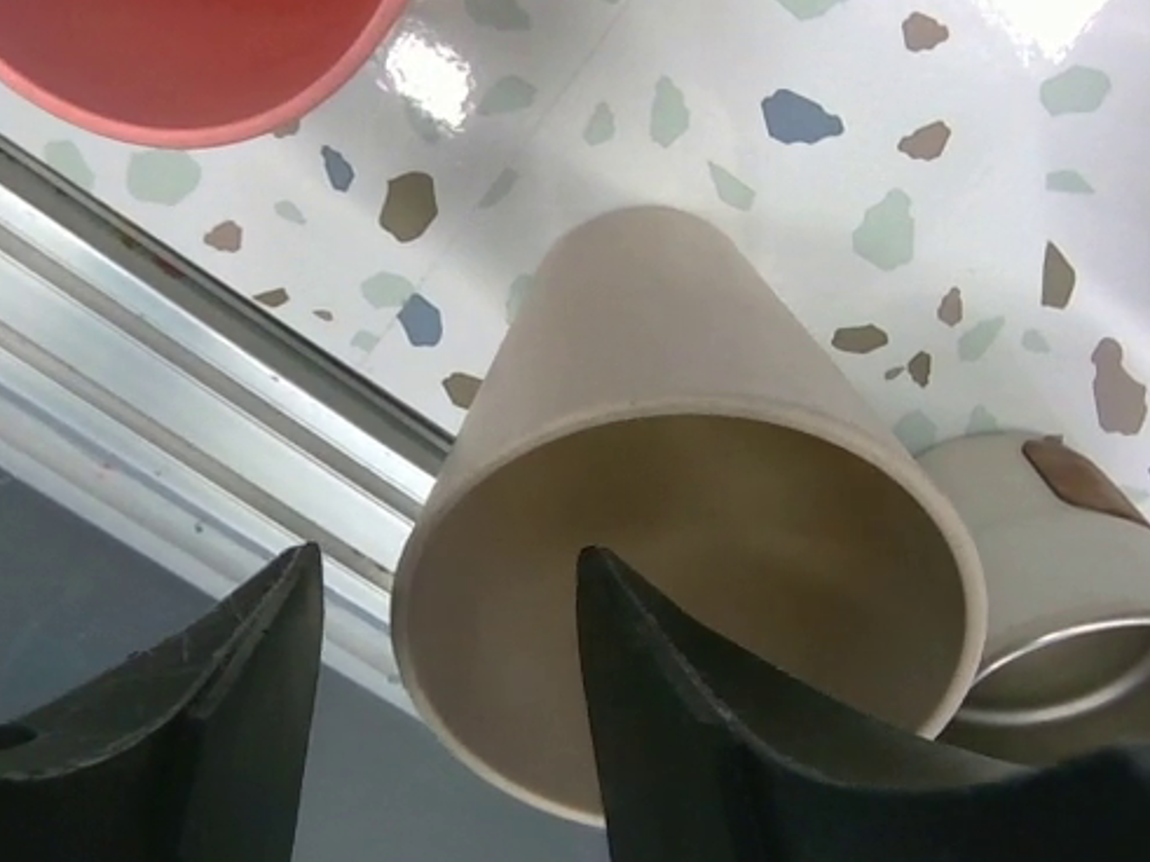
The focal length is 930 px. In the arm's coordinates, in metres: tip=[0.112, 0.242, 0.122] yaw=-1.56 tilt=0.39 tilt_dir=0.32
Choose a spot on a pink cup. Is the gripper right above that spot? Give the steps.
Pink cup: at (165, 12)
Where the gripper would land: (447, 570)
Gap right in the picture ≈ -0.051 m
Gap up in the picture ≈ 0.080 m
Picture right, in the arm's axes = (cos(yaw), sin(yaw)) = (cos(-1.56), sin(-1.56)) = (0.011, -1.000)
Picture up, in the arm's axes = (-sin(yaw), cos(yaw)) = (1.000, 0.011)
Move = gap right × picture right + gap up × picture up = -0.051 × (0.011, -1.000) + 0.080 × (1.000, 0.011) = (0.079, 0.052) m
Goal = tip + move = (0.112, 0.242) + (0.079, 0.052) = (0.191, 0.294) m
Length of the move = √(0.079² + 0.052²) = 0.095 m
Lined up (within 0.02 m)? 0.095 ≥ 0.02, so no
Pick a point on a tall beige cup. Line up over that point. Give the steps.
Tall beige cup: at (654, 404)
Where the gripper would land: (447, 570)
Gap right in the picture ≈ 0.028 m
Gap up in the picture ≈ 0.038 m
Picture right, in the arm's axes = (cos(yaw), sin(yaw)) = (cos(-1.56), sin(-1.56)) = (0.011, -1.000)
Picture up, in the arm's axes = (-sin(yaw), cos(yaw)) = (1.000, 0.011)
Move = gap right × picture right + gap up × picture up = 0.028 × (0.011, -1.000) + 0.038 × (1.000, 0.011) = (0.038, -0.028) m
Goal = tip + move = (0.112, 0.242) + (0.038, -0.028) = (0.150, 0.214) m
Length of the move = √(0.038² + (-0.028)²) = 0.047 m
Lined up before the move (within 0.02 m)? 0.047 ≥ 0.02, so no
